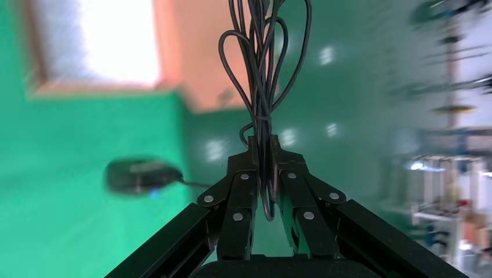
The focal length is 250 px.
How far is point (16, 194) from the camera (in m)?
0.302
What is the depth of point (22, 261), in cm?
30.8
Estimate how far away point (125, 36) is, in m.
0.373
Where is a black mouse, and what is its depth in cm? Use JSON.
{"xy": [139, 176], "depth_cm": 40.2}
